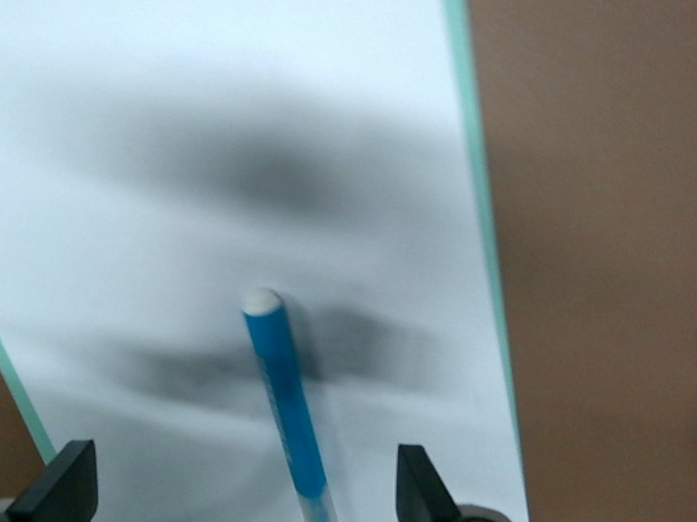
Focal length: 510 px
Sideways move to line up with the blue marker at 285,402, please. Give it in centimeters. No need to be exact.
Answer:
right: 1
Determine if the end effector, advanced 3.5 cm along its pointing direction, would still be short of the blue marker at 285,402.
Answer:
Yes.
